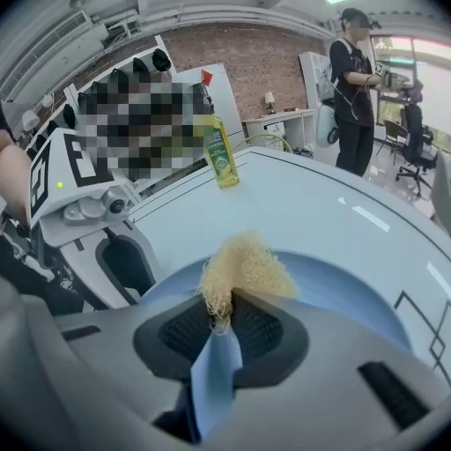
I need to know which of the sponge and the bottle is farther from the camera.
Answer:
the bottle
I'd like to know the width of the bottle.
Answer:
0.048 metres
